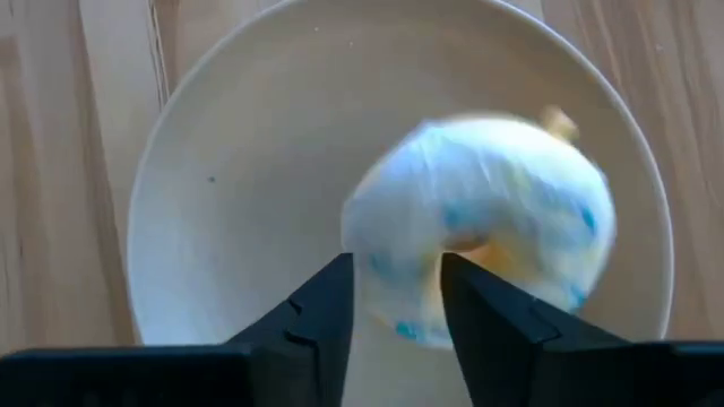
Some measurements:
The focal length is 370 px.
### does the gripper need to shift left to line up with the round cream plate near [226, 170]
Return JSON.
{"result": true}

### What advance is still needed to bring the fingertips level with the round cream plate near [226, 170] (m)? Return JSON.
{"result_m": 0.056}

